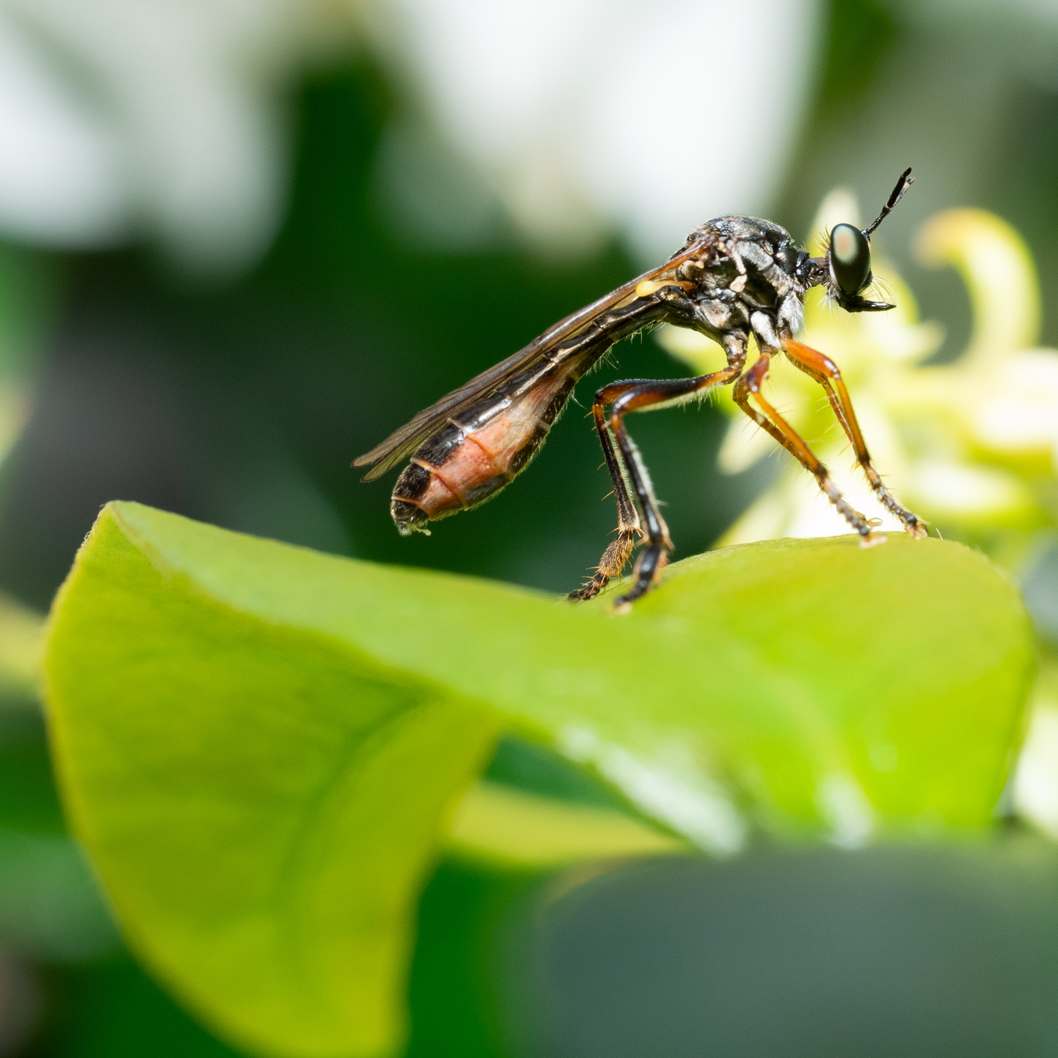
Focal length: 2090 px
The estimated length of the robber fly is 0.016 meters.
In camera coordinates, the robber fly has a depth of 0.056 meters.
